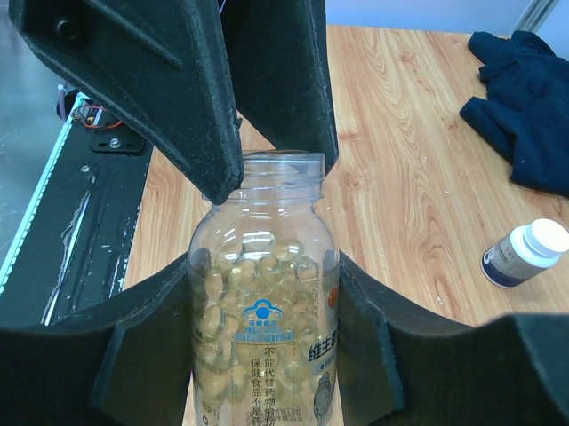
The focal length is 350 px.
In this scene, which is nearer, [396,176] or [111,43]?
[111,43]

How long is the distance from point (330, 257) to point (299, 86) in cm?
6.1

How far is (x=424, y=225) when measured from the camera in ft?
1.466

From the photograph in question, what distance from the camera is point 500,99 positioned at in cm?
58.5

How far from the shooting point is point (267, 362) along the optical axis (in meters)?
0.100

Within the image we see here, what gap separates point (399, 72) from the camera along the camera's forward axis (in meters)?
0.629

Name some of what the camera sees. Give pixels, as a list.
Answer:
- clear vial (264, 374)

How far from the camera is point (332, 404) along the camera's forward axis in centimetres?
11.4

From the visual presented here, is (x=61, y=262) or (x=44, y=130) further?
(x=44, y=130)

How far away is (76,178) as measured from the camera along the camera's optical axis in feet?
1.427

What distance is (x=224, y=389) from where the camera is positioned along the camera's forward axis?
0.102 m

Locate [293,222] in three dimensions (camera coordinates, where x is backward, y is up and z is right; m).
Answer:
(-0.103, -0.003, 0.004)

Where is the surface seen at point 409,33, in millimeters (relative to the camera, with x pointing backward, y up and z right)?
(-710, 368, 264)

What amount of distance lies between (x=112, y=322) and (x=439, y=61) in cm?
74.8

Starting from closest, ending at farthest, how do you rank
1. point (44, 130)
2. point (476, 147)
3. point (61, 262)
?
point (61, 262), point (44, 130), point (476, 147)

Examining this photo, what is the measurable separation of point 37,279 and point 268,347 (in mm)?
366

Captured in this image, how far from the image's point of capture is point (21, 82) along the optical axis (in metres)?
0.521

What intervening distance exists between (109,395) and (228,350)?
0.040m
